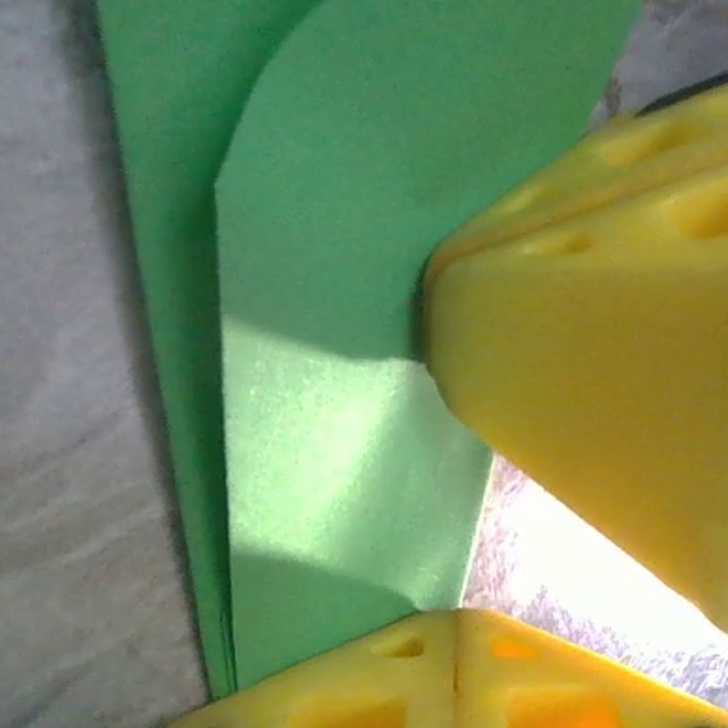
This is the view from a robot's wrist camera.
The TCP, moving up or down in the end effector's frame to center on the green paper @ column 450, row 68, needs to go 0.07 m up.
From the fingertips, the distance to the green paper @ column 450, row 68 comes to 0.07 m.
